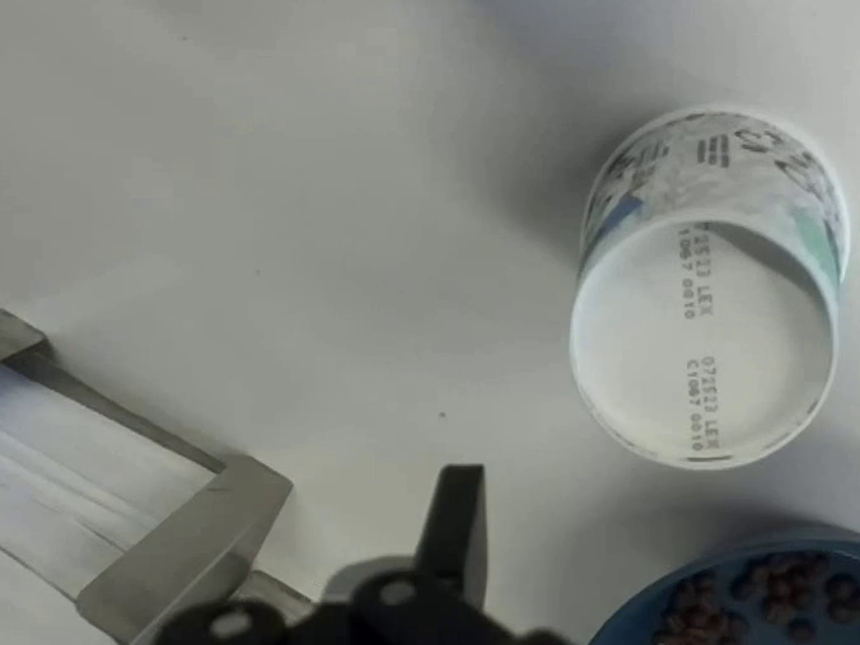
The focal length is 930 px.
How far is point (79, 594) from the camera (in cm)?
29.1
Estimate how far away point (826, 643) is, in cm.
36.4
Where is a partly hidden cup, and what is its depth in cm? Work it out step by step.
Location: (715, 227)
Opposite edges: (580, 274), (838, 303)
Size in the image = √((838 - 580)² + (303 - 274)²) = 260 px
True size ≈ 6.0 cm
Depth = focal length · true size / size in the image = 930 · 6.0 / 260 = 21.5 cm
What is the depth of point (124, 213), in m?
0.356
